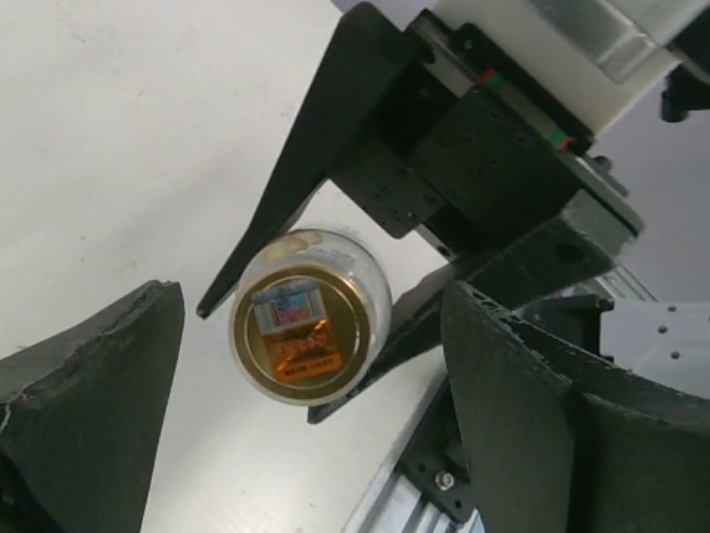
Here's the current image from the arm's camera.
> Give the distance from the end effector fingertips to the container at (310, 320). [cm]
0.8 centimetres
